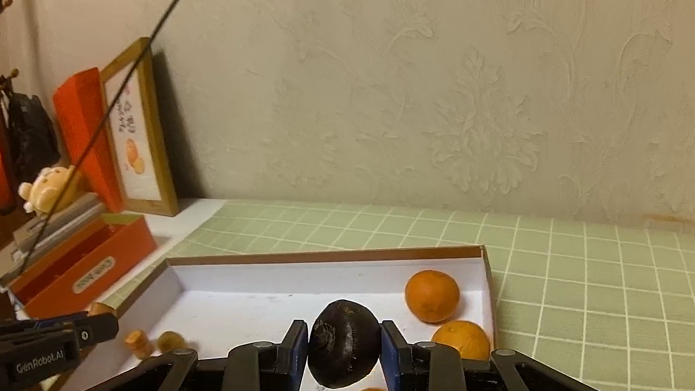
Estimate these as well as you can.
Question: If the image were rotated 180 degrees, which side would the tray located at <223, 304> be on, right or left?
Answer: right

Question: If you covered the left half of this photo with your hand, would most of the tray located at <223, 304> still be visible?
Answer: no

